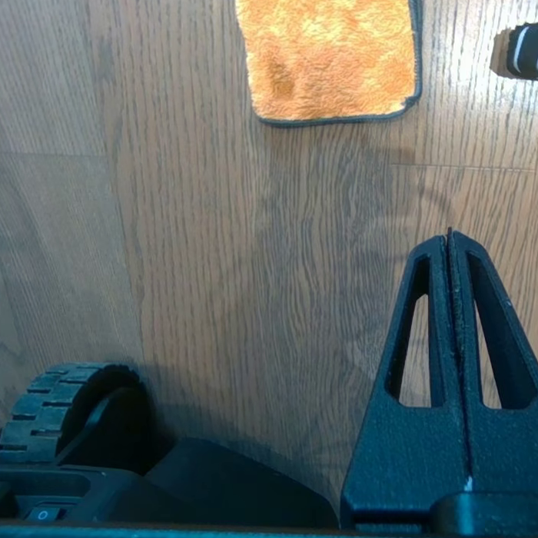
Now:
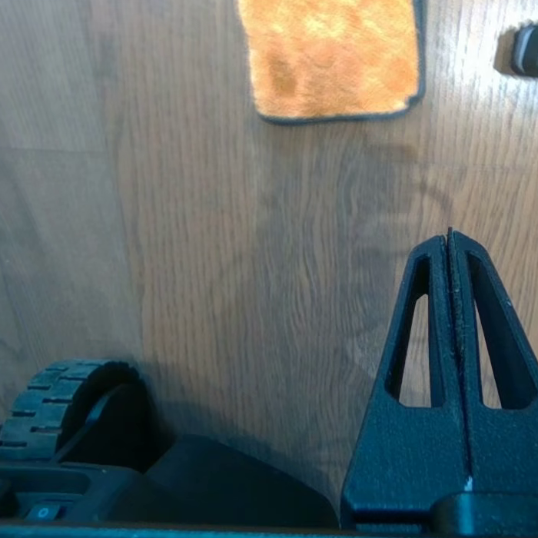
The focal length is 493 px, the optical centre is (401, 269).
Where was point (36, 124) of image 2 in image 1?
[35, 129]
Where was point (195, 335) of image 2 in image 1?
[195, 337]
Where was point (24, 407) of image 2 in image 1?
[24, 411]
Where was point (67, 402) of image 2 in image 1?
[67, 405]
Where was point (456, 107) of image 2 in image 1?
[453, 108]
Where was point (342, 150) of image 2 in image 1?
[340, 152]
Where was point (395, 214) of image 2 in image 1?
[393, 216]
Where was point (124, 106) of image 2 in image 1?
[122, 110]
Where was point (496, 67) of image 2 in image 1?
[492, 67]
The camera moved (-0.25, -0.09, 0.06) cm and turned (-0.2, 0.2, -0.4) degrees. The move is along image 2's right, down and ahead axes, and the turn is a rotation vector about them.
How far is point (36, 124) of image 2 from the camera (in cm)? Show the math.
In image 1: (35, 129)
Lens distortion: small
Without the rotation = (35, 129) rotated by (0.2, -0.2, 0.4) degrees = (33, 124)
Disparity in x = 33 - 36 = -3 px, too small to triangulate
Depth ≈ 42.8 cm
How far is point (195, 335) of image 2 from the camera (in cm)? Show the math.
In image 1: (195, 337)
Lens distortion: small
Without the rotation = (195, 337) rotated by (0.2, -0.2, 0.4) degrees = (193, 334)
Disparity in x = 193 - 195 = -2 px, too small to triangulate
Depth ≈ 49.8 cm
